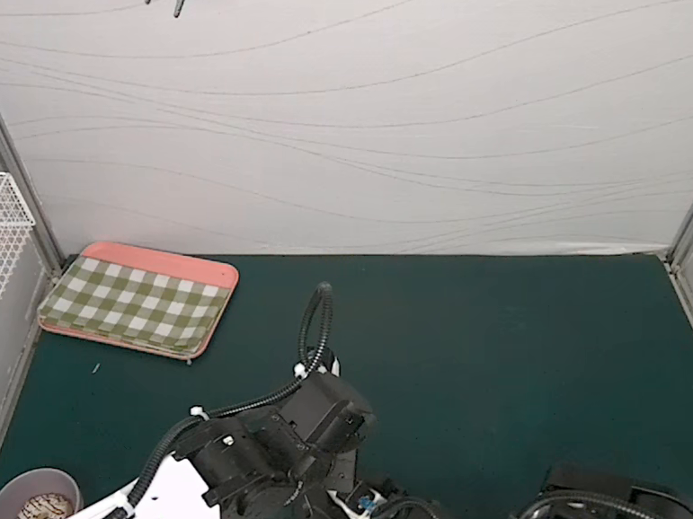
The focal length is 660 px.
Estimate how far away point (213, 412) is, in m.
0.583
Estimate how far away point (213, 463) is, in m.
0.525
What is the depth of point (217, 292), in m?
1.170
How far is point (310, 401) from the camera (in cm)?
57.5
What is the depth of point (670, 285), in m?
1.213
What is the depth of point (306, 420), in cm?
57.0
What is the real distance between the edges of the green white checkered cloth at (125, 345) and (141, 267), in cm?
15.8
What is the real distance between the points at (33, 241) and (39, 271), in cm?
7.2
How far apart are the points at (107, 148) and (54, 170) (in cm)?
10.8
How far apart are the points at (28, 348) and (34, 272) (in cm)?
15.1
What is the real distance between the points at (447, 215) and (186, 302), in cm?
49.6
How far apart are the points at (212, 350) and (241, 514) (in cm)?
61.6
